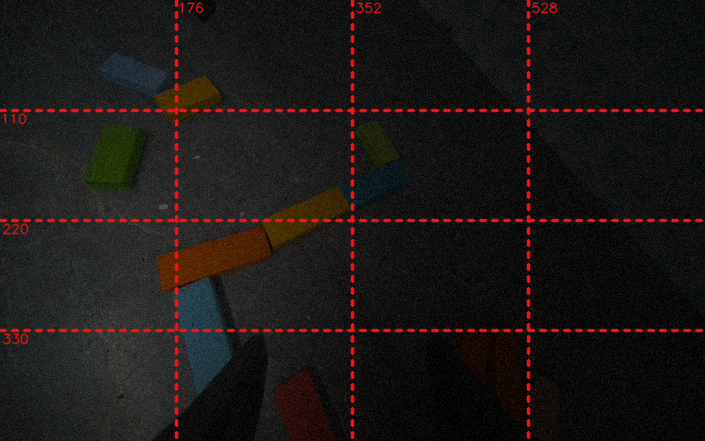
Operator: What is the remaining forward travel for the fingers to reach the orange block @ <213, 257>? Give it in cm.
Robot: About 11.9 centimetres.
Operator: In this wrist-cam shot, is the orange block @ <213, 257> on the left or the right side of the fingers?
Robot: Left.
